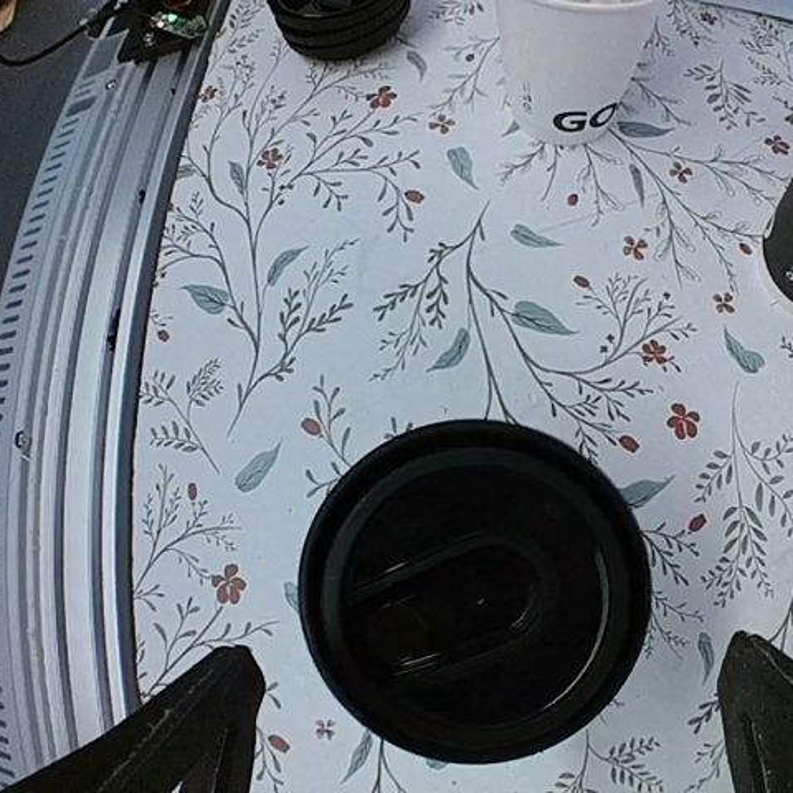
Question: Can you confirm the jaws are lined up with the lid located at 474,582 to within 0.03 meters?
A: No
B: Yes
Answer: B

Question: What horizontal-and-vertical displacement aligns the gripper with the cup located at 570,50?
A: 0.04 meters to the left; 0.13 meters up
B: 0.04 meters to the right; 0.13 meters up
C: 0.04 meters to the left; 0.13 meters down
D: 0.04 meters to the right; 0.13 meters down
Answer: B

Question: camera to the lid located at 474,582 distance pls
A: 0.20 meters
B: 0.14 meters
Answer: B

